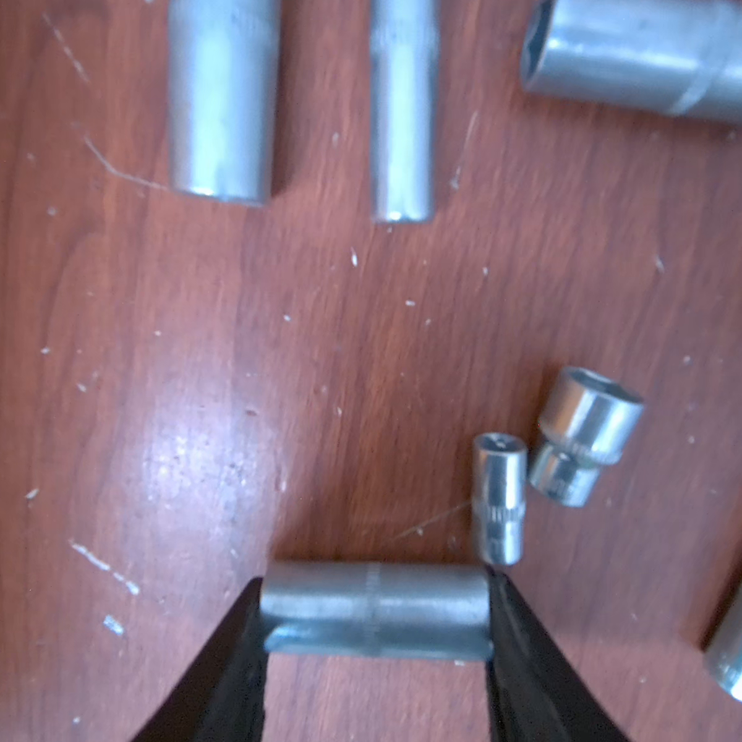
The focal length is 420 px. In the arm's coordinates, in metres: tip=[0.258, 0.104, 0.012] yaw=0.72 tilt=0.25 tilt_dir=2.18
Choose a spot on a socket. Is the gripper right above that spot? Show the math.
Socket: pixel (372, 610)
Where the gripper would land: (389, 604)
Error right in the image ≈ -0.003 m
Error up in the image ≈ 0.008 m
Image right, in the arm's axes = (cos(yaw), sin(yaw)) = (cos(0.72), sin(0.72)) = (0.752, 0.659)
Image up, in the arm's axes = (-sin(yaw), cos(yaw)) = (-0.659, 0.752)
Move = error right × image right + error up × image up = -0.003 × (0.752, 0.659) + 0.008 × (-0.659, 0.752) = (-0.008, 0.004) m
Target = tip + move = (0.258, 0.104) + (-0.008, 0.004) = (0.250, 0.108) m
Length of the move = √((-0.008)² + 0.004²) = 0.009 m
Lined up (within 0.02 m)? 0.009 < 0.02, so yes
